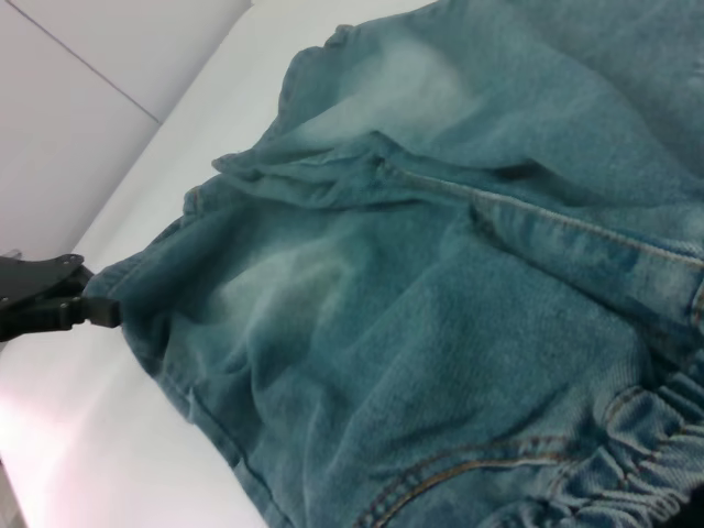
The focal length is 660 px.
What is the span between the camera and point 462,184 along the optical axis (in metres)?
0.327

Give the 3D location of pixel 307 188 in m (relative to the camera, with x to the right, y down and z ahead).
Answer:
(-0.034, -0.052, 0.446)

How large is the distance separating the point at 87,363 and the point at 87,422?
82mm

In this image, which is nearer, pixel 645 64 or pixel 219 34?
pixel 645 64

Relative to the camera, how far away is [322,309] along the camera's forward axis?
37.0cm

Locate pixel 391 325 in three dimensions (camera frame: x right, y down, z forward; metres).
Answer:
(0.016, 0.028, 0.319)

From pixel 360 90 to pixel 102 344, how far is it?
32.0 centimetres

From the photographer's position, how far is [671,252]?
0.225 m

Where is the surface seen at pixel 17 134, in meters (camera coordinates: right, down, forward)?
(-0.406, -0.156, 0.800)

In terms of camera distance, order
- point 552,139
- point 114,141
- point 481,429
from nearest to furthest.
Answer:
point 481,429
point 552,139
point 114,141

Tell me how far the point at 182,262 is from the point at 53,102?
1.456 feet

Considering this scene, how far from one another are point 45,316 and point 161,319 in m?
0.078

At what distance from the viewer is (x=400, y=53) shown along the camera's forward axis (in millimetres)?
450

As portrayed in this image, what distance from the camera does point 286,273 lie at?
41.6 centimetres

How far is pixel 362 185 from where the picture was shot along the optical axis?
396mm

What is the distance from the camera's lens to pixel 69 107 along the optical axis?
32.52 inches

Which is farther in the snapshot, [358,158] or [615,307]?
[358,158]

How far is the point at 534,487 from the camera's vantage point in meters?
0.227

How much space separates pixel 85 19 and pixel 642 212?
2.529 feet

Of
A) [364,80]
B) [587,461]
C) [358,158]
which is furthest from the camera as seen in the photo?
[364,80]

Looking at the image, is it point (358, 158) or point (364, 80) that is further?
point (364, 80)

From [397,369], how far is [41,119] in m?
0.695

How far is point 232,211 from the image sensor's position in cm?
51.0
